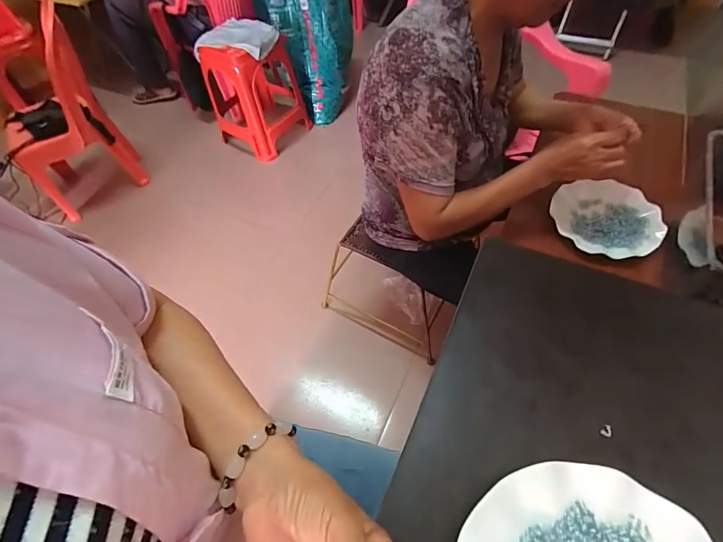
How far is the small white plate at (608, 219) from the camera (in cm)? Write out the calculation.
Edge pixels: (549, 204), (667, 231)
Actual size ≈ 22.1 cm
Size in the image = √((667 − 549)² + (231 − 204)²) = 121 px
Focal length ≈ 370 px
Distance from the camera = focal length × actual size ÷ size in the image = 370 × 22.1 ÷ 121 = 67.6 cm
